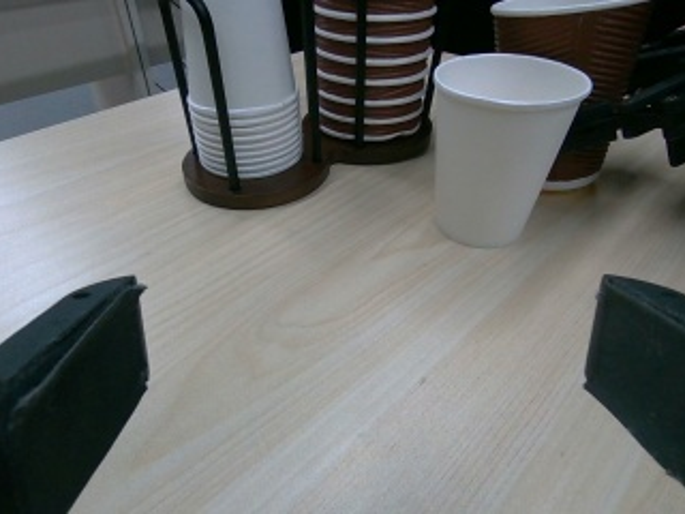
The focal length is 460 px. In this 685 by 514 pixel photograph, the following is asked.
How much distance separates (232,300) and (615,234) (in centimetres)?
23.1

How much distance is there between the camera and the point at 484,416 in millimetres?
188

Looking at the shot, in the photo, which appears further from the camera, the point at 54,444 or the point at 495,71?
the point at 495,71

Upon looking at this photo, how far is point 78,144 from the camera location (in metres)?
0.381

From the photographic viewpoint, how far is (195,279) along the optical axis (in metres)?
0.250

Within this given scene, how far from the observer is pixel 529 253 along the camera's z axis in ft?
0.889

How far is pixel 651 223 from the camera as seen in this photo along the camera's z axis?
296 millimetres

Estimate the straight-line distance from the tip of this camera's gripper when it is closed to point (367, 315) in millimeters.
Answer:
121

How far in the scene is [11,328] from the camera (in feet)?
0.725

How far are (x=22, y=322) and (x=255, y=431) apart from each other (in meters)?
0.138

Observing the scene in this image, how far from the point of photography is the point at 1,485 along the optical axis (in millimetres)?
53

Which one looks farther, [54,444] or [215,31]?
[215,31]

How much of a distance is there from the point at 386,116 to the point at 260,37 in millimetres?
110

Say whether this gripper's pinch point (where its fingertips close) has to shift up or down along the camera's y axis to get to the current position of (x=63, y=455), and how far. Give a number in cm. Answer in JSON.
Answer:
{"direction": "down", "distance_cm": 2.1}

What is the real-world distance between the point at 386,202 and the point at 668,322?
244mm

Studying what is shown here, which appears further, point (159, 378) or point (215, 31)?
point (215, 31)

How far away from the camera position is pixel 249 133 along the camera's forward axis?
29.2 cm

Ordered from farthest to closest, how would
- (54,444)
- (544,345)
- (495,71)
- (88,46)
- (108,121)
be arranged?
1. (88,46)
2. (108,121)
3. (495,71)
4. (544,345)
5. (54,444)

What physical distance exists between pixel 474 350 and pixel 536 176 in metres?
0.099

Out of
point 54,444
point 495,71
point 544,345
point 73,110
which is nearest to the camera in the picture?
point 54,444

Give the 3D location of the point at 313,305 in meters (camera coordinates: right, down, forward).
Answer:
(-0.015, 0.025, 0.237)

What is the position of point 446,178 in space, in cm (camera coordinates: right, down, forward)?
(5.7, -4.3, 26.0)

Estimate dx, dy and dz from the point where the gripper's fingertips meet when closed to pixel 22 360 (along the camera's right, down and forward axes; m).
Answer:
(-0.048, 0.007, -0.055)

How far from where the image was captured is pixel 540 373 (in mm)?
205

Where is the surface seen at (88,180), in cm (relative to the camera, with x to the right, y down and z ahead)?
(-18.7, -5.6, 33.4)

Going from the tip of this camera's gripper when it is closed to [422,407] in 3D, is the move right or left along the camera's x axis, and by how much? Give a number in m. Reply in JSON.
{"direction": "right", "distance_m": 0.026}

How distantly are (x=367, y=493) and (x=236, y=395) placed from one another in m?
0.067
